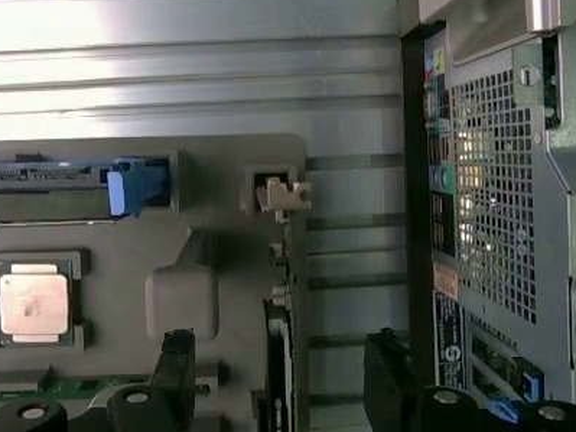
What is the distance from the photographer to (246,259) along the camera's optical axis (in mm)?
374

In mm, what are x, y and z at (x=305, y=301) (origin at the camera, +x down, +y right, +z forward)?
(56, 11, 382)

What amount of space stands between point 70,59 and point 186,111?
83 mm

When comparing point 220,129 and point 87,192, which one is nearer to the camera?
point 87,192

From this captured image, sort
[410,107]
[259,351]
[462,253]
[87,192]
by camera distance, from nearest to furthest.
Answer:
1. [87,192]
2. [462,253]
3. [410,107]
4. [259,351]

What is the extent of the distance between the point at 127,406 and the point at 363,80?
309mm

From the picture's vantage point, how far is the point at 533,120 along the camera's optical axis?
0.236 metres

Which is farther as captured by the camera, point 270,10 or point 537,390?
point 270,10

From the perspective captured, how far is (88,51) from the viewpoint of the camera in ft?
1.170

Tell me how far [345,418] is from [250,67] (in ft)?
0.799

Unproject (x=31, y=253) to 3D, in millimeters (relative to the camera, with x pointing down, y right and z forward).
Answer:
(24, -161, 349)

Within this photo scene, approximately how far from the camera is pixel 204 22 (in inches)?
14.18

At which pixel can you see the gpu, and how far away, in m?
(283, 382), 0.305 m

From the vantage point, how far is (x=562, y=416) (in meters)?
0.101

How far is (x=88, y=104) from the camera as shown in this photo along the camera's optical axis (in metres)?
0.360

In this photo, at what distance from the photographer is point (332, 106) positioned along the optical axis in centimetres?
37.3

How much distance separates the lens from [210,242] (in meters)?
0.369
